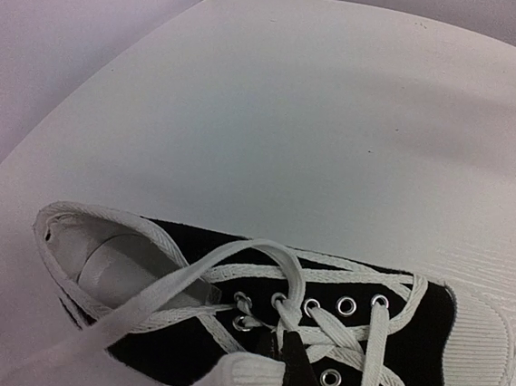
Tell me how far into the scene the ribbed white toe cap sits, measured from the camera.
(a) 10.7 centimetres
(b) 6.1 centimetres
(a) 10.7 centimetres
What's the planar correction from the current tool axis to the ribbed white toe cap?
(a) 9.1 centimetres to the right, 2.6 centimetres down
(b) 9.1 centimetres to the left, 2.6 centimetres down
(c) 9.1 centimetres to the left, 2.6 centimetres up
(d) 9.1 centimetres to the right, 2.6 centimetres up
(a) 9.1 centimetres to the right, 2.6 centimetres down
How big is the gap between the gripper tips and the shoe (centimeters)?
1.7 centimetres
